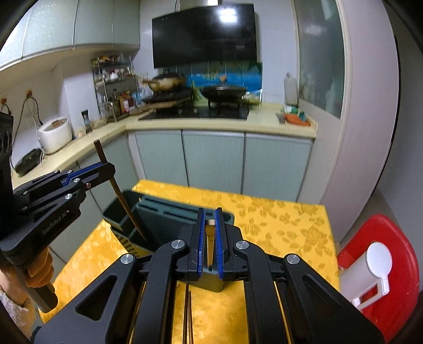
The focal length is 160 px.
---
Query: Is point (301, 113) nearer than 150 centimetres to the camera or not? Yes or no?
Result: Yes
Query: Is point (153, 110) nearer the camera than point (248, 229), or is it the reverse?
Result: Point (248, 229)
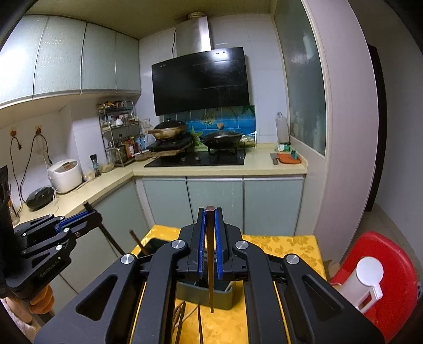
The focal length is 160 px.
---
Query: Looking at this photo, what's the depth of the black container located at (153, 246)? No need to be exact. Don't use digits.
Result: Thirty-six centimetres
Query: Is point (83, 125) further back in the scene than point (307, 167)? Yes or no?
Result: Yes
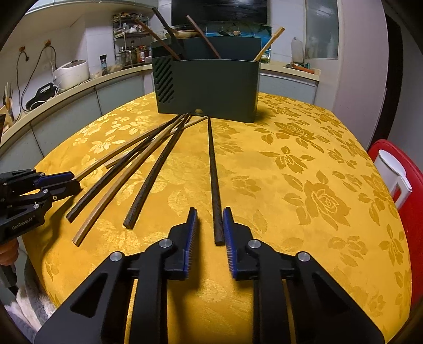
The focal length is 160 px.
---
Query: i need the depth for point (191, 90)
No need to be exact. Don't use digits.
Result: Twenty-eight centimetres
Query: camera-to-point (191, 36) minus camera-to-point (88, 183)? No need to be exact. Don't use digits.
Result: Seventy-five centimetres
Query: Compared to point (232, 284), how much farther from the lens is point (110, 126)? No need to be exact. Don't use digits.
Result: Twenty-one centimetres
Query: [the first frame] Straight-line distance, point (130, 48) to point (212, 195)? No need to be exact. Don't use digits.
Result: One hundred fifty-two centimetres
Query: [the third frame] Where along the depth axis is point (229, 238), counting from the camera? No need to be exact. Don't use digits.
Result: Nine centimetres
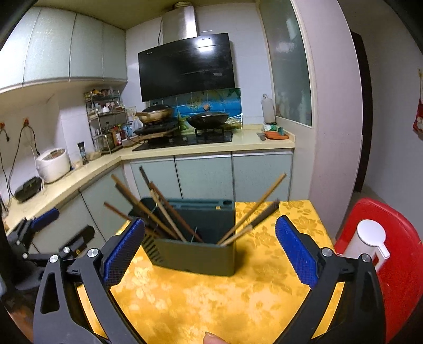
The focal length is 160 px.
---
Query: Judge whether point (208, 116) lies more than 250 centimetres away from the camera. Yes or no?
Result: No
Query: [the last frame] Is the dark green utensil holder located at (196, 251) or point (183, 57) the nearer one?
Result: The dark green utensil holder located at (196, 251)
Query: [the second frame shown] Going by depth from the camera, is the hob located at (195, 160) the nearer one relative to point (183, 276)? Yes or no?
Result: No
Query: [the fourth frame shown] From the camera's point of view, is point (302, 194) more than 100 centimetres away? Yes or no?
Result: No
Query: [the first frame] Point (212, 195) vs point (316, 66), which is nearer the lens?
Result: Point (212, 195)
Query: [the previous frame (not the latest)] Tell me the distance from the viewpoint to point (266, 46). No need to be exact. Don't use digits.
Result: Eighteen centimetres
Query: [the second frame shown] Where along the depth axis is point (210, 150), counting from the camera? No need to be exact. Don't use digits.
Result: One hundred twenty-eight centimetres
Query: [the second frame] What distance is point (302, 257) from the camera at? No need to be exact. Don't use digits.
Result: Forty-one centimetres
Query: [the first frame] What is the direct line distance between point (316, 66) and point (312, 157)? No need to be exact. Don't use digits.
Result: Fifty-four centimetres
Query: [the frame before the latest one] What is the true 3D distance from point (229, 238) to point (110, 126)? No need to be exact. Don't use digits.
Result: Thirty-four centimetres
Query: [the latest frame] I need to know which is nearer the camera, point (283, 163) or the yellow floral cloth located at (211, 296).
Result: The yellow floral cloth located at (211, 296)
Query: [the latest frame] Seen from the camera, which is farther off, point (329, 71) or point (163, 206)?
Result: Point (329, 71)
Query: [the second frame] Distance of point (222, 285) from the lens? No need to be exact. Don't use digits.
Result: Thirty-one centimetres
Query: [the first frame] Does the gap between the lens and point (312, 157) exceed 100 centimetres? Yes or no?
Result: No
